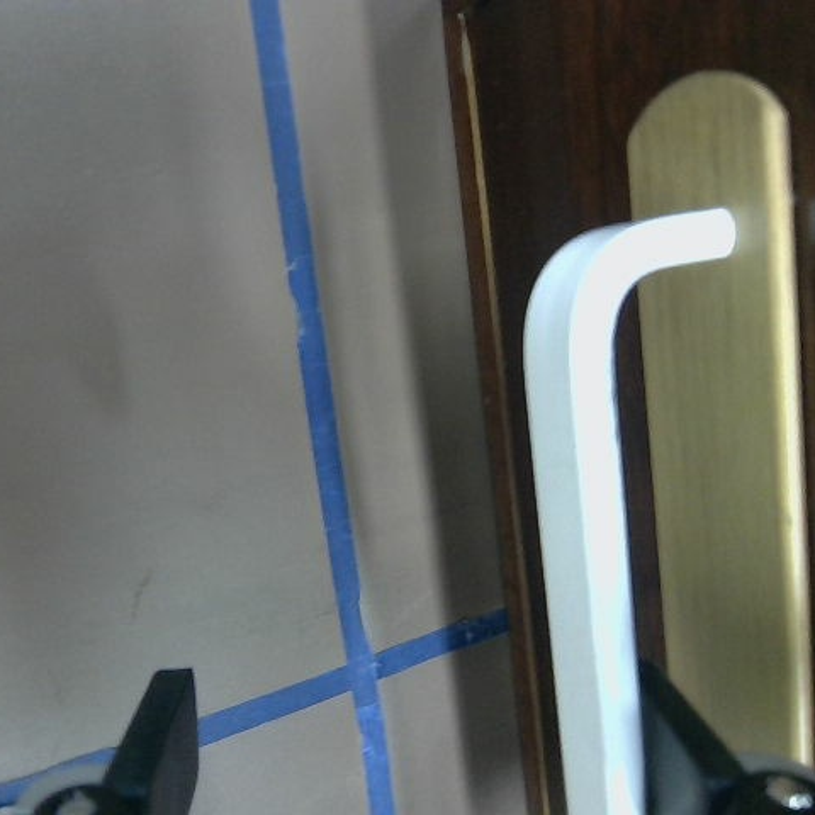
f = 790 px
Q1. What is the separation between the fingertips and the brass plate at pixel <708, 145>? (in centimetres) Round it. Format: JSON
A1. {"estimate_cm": 13}

